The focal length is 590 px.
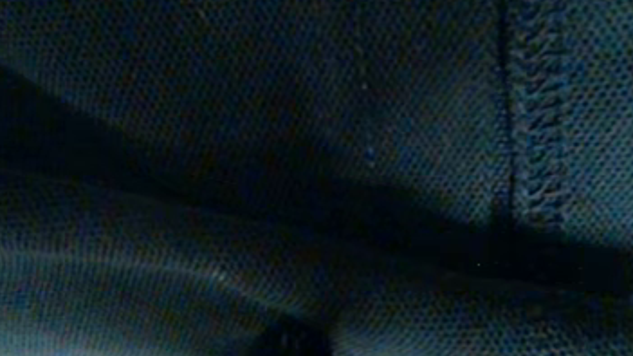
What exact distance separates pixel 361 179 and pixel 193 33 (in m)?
0.030

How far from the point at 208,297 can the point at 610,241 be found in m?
0.058

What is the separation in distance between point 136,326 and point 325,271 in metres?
0.035

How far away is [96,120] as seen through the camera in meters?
0.083

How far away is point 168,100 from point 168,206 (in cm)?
1.7

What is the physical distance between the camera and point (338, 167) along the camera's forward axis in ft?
0.266

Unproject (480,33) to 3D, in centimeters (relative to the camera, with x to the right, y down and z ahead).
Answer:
(1.9, -1.7, 6.8)

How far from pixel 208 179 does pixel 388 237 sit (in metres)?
0.028

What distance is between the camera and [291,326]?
90 mm

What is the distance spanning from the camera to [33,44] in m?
0.078

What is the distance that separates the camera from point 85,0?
0.074 metres

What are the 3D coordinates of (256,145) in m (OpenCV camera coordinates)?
(-0.008, -0.005, 0.082)

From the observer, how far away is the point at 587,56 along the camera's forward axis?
68 mm

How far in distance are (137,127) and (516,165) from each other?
0.052 metres

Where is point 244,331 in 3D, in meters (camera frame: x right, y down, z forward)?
(-0.012, 0.024, 0.094)

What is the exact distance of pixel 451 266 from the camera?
0.086 meters

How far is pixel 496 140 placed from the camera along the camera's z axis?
74mm

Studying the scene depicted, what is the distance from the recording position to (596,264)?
0.271ft
